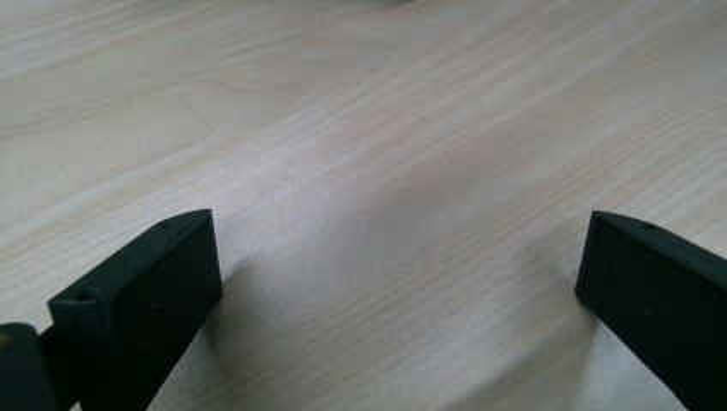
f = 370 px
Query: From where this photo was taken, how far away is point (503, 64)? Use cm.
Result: 15.5 centimetres
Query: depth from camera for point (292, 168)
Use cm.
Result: 13.0 centimetres
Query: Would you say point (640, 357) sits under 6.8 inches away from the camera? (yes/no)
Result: yes
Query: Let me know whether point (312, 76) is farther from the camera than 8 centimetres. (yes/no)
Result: yes
